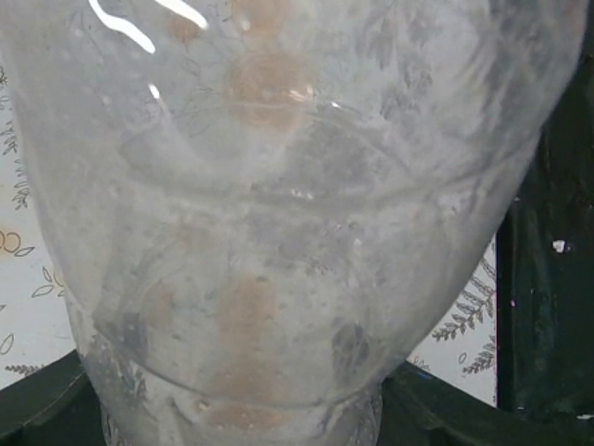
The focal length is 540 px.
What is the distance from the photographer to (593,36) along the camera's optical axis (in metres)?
0.286

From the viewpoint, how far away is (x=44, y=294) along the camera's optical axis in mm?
231

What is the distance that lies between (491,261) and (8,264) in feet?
0.724

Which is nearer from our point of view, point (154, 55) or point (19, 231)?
point (19, 231)

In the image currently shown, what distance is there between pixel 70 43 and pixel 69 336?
0.140m

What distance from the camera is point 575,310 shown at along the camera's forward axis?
10.07 inches

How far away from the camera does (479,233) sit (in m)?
0.259

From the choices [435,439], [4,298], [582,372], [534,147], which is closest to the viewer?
[435,439]

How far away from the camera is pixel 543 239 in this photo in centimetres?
26.2

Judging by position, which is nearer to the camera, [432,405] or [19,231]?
[432,405]

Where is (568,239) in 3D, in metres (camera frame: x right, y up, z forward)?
(0.126, -0.008, 0.263)

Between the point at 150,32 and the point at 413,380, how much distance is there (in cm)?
22.4

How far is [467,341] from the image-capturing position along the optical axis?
24.5 centimetres

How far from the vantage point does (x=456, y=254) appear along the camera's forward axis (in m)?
0.255

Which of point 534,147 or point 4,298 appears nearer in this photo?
point 4,298

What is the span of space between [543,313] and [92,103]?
0.232m

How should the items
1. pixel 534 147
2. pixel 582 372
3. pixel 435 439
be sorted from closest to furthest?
pixel 435 439
pixel 582 372
pixel 534 147

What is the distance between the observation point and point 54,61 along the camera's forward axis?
25.4 cm

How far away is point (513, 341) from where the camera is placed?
251mm

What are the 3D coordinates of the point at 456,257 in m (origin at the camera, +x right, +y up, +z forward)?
(0.073, -0.016, 0.255)

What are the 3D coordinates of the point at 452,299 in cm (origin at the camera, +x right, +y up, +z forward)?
(7.0, -3.5, 25.2)

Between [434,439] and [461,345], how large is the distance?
181 mm

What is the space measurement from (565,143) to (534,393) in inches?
4.70
